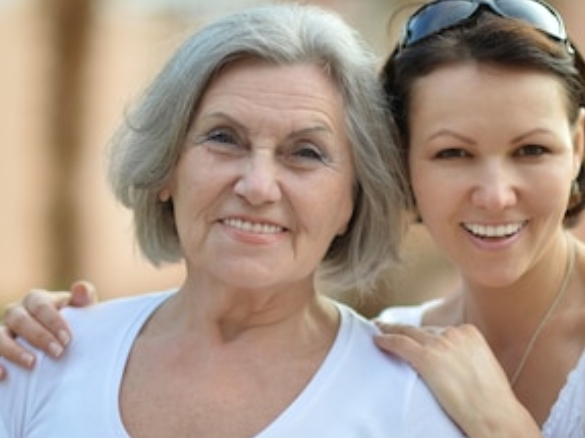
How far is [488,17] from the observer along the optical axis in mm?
2765

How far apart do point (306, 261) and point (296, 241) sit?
36 millimetres

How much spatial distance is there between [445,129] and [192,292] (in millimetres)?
463

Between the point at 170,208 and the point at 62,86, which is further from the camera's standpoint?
the point at 62,86

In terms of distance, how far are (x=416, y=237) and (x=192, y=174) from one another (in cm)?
104

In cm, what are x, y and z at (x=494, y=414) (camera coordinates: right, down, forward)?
(29, 28, 257)

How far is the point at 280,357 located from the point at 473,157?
16.5 inches

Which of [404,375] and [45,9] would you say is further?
[45,9]

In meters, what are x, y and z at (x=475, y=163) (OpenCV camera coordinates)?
(0.28, -0.08, 2.74)

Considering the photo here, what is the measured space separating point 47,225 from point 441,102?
10.1 m

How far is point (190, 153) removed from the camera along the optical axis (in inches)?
106

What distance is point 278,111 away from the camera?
2.63 m

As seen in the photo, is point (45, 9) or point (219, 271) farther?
point (45, 9)

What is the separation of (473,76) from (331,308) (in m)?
0.43

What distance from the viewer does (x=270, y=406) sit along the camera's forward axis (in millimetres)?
2645

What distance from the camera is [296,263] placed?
2.66m

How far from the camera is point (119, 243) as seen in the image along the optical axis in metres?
24.8

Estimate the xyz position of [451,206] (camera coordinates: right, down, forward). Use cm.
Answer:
(24, -2, 276)

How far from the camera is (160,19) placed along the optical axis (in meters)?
21.6

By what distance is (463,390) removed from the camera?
261 cm

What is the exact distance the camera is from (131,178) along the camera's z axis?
111 inches
